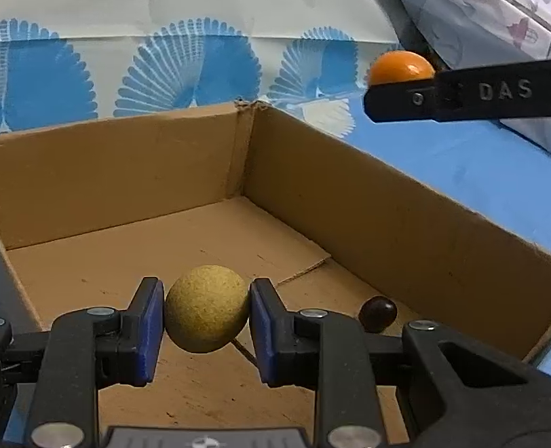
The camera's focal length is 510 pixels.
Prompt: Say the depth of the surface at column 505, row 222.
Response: Roughly 606 millimetres.

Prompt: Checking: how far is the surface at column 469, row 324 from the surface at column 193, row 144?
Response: 279 millimetres

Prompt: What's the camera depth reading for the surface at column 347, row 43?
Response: Around 958 millimetres.

